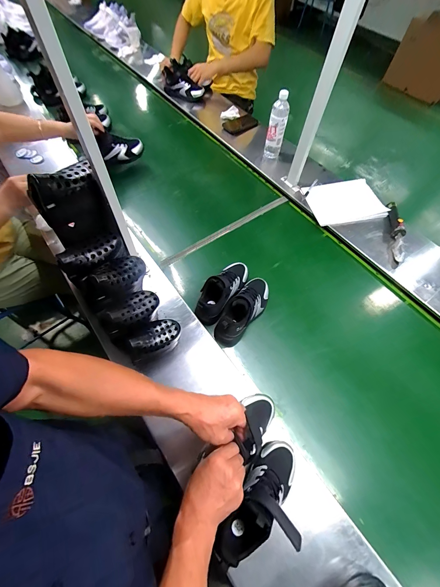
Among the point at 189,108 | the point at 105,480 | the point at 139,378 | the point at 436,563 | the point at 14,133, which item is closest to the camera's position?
the point at 105,480

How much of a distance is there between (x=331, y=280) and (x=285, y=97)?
641 millimetres

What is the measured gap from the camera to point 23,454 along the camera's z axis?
202 mm

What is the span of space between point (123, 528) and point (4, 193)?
0.833 meters

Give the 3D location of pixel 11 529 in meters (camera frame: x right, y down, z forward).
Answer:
(-0.152, 0.172, 0.183)

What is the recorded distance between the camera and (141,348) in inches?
21.13

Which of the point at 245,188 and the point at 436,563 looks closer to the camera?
the point at 436,563

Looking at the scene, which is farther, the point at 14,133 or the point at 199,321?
the point at 14,133

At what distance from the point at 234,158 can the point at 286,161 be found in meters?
0.226

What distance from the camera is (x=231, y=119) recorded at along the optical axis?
1.175 meters

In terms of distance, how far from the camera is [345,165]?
2156 millimetres

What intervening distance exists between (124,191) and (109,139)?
0.194 meters

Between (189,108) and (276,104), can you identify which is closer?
(276,104)

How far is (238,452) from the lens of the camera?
43.8cm

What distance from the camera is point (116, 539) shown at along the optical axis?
0.860ft

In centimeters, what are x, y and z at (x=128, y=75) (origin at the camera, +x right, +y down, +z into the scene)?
(-64.3, -152.4, 175.1)

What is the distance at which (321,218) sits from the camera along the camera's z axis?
881mm

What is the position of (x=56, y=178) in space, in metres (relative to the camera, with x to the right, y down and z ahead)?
(-0.316, -0.223, 0.485)

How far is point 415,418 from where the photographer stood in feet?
1.916

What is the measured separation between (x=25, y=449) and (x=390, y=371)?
0.739 m

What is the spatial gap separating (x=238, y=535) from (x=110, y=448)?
0.982 ft

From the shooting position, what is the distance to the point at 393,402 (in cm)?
60.0

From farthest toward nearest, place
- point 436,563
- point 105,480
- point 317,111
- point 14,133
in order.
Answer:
point 14,133 → point 317,111 → point 436,563 → point 105,480
